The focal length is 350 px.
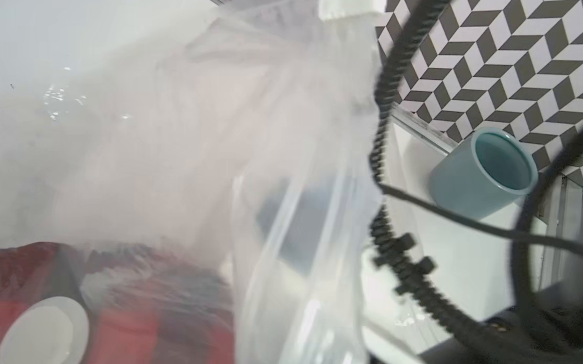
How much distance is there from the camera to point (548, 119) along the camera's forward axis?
0.475m

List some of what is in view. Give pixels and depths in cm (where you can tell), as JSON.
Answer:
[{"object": "round white plastic valve", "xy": [42, 349]}, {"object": "small ribbed white slider", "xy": [350, 4]}, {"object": "glazed teal cup", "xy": [483, 179], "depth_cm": 37.3}]

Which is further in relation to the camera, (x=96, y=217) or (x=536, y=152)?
(x=536, y=152)

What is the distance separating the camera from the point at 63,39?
0.363 m

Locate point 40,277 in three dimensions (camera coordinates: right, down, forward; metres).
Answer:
(-0.194, 0.070, 0.247)

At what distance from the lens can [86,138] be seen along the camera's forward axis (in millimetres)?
321

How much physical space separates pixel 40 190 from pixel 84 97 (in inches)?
4.24

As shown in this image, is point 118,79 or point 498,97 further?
point 498,97

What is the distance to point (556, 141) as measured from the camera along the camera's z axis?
489 millimetres

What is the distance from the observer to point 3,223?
0.863 ft

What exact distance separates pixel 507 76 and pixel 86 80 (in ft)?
1.601

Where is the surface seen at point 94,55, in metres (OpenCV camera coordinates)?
(-0.226, -0.137, 0.366)

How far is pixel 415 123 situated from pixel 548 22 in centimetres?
16.4

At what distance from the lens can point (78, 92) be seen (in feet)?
1.113

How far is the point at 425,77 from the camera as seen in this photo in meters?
0.501

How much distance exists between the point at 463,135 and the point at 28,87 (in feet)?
1.807

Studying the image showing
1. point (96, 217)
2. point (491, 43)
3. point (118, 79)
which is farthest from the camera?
point (491, 43)

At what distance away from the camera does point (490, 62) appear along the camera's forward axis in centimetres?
45.7
